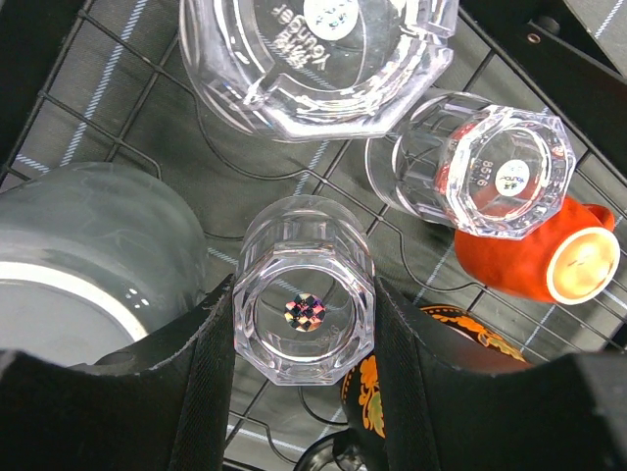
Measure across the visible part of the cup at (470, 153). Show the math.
Actual size ≈ 4.9 cm
Edges: (451, 226), (485, 99)
Apparent size = sqrt((485 - 451)^2 + (226 - 99)^2) = 131 px
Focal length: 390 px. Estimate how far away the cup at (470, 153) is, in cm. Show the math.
Distance from the camera = focal length * actual size / apparent size = 390 * 4.9 / 131 = 14.6 cm
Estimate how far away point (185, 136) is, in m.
0.194
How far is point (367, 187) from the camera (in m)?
0.224
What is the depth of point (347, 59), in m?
0.097
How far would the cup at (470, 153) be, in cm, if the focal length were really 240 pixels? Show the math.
Distance from the camera = focal length * actual size / apparent size = 240 * 4.9 / 131 = 9.0 cm
